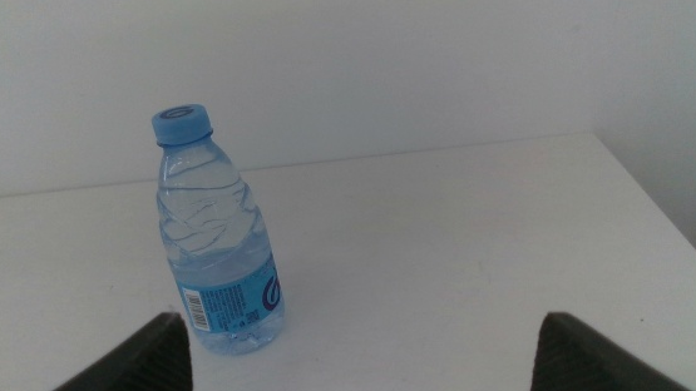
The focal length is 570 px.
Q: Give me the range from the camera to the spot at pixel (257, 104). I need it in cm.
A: 62.4 cm
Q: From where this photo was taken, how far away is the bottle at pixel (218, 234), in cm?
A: 33.9 cm
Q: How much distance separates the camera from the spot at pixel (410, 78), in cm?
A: 60.3 cm
